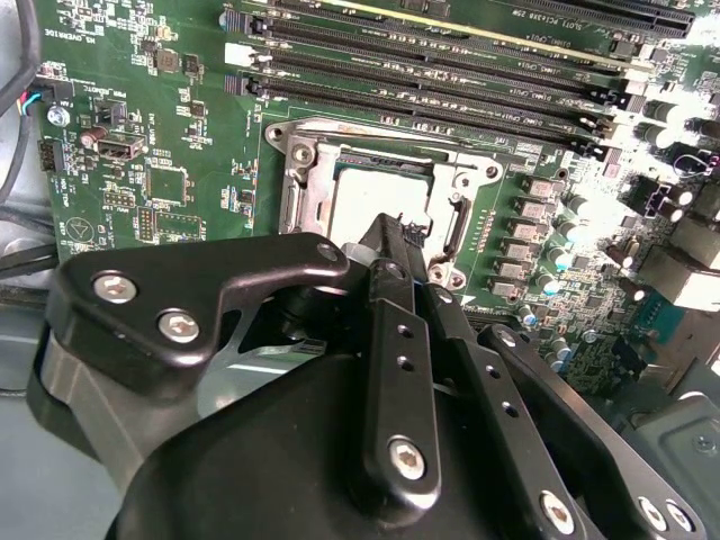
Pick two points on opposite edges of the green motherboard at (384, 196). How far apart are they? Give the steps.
Actual size: about 29.2 cm
Edge pixels: (51, 196), (701, 196)
Size in pixels = 701 - 51 = 650 px
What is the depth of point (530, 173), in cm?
19.7
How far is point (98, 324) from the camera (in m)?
0.067
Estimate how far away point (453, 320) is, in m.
0.116
